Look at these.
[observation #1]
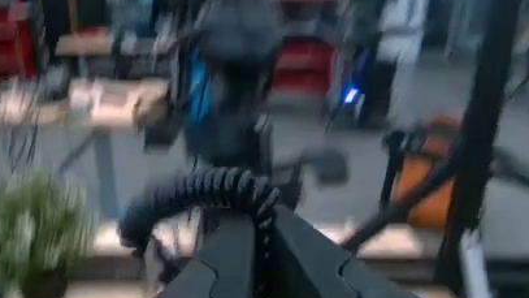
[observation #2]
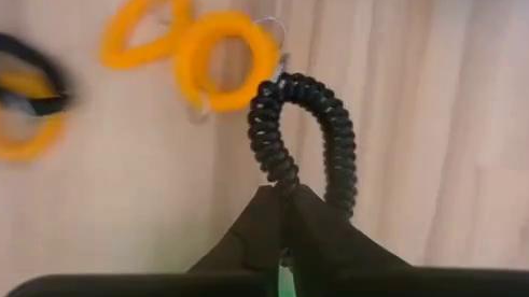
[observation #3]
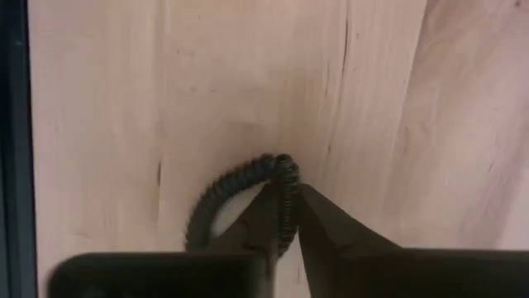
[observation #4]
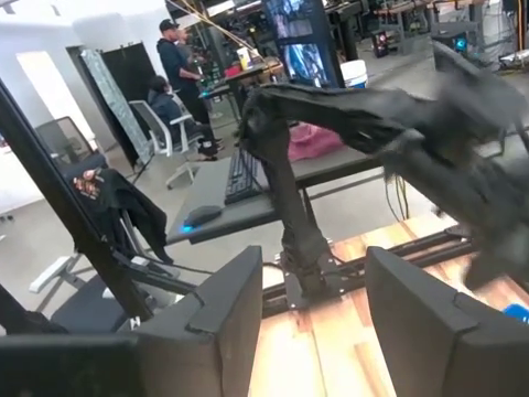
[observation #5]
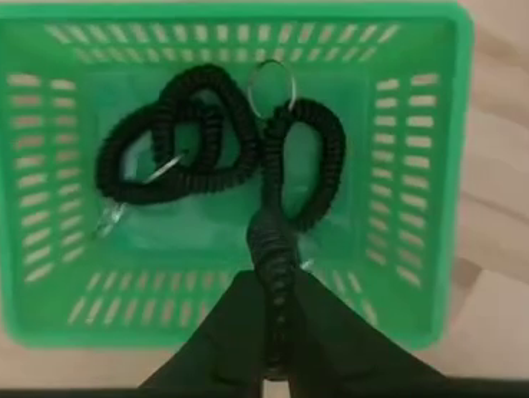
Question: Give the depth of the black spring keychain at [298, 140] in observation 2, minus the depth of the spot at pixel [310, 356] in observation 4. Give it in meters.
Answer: -0.44

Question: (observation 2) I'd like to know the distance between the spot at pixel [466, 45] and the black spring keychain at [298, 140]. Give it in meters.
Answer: 0.11

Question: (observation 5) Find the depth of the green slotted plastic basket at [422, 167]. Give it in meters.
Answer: 0.17

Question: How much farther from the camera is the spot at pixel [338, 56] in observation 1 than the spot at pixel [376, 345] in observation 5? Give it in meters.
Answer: 4.18

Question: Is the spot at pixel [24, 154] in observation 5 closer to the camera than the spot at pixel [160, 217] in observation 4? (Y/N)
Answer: Y

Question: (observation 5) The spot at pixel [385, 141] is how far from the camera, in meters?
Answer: 0.20

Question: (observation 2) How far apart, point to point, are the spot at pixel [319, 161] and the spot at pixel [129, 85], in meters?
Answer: 0.12

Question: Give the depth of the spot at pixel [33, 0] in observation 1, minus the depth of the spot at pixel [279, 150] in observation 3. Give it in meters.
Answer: 3.80

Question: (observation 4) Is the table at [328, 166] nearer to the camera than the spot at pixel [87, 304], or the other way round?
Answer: table at [328, 166]

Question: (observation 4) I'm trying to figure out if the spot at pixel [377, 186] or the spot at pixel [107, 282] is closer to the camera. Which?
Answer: spot at pixel [107, 282]

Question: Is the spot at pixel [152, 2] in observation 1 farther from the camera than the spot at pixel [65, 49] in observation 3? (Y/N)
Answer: Y

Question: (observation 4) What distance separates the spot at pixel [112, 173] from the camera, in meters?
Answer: 1.76

